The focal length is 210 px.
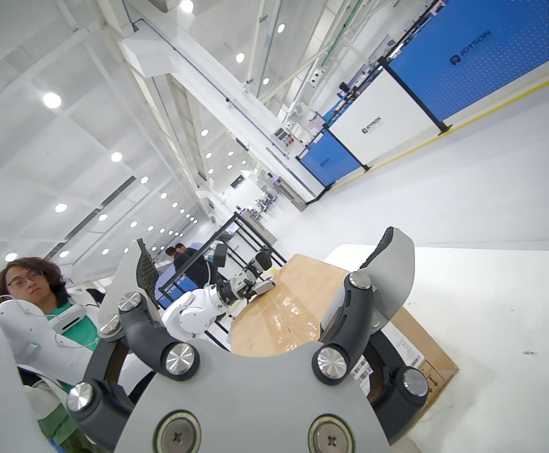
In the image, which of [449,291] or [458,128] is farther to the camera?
[458,128]

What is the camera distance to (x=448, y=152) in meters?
1.864

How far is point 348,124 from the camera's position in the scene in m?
3.236

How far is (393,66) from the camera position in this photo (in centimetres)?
220.9

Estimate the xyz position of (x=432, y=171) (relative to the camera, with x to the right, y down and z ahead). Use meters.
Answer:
(1.635, -0.473, 1.831)

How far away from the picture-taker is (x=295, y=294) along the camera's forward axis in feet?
1.250

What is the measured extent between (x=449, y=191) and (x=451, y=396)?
1.768m

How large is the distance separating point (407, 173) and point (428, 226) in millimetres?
1130

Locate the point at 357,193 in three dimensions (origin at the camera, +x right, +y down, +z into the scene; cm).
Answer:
(145.4, -42.8, 306.7)

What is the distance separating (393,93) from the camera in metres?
2.418

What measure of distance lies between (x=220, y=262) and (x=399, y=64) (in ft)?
9.899

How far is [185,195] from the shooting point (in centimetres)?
644.0

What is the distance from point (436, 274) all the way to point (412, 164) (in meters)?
2.563

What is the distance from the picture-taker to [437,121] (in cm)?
225.7

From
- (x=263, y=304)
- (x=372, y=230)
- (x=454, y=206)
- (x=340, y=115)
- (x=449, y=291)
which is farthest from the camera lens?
(x=340, y=115)

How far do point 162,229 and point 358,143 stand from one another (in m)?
5.693

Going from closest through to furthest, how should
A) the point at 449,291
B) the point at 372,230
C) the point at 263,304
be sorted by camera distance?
the point at 449,291 < the point at 263,304 < the point at 372,230

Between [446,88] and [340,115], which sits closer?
[446,88]

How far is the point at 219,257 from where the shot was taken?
19.75 inches

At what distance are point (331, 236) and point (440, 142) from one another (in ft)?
5.424

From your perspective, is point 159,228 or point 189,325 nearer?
point 189,325

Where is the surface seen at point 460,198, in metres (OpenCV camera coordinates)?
(1.376, -0.162, 1.305)

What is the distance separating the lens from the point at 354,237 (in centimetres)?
213.0
